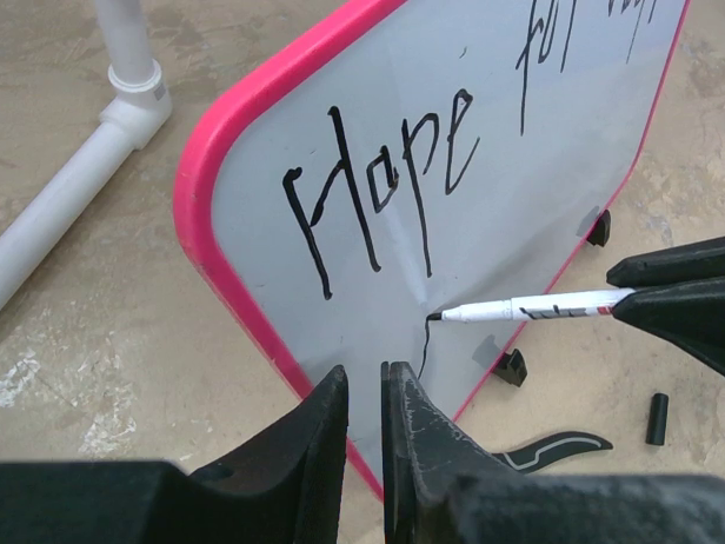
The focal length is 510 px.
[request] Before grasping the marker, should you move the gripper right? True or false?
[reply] True.
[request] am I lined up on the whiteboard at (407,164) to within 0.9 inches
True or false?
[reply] False.
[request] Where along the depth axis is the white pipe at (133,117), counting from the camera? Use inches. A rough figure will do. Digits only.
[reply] 14
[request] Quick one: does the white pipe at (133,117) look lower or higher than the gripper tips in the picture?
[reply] Higher.
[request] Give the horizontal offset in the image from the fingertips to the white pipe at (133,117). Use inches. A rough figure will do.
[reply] 7 left
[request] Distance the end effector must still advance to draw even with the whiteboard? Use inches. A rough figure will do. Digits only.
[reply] 2
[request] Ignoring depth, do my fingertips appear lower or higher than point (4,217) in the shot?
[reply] Lower.
